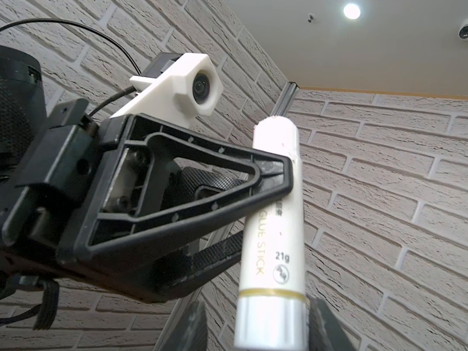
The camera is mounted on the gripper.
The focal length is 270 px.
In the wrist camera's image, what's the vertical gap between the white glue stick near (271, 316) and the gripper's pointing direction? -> Move 0.2 inches up.
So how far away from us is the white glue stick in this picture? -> I'd say 3.5 inches.
